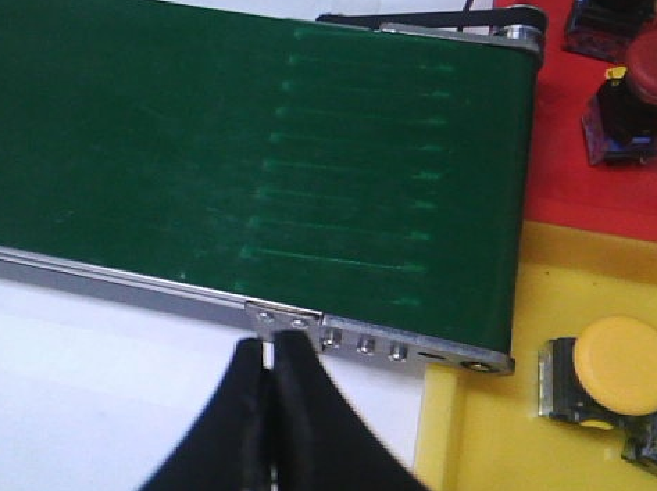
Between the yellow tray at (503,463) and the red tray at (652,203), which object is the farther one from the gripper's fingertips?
red tray
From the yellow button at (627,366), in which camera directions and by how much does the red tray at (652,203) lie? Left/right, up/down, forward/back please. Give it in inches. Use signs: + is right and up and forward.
[2.6, 2.4, 4.1]
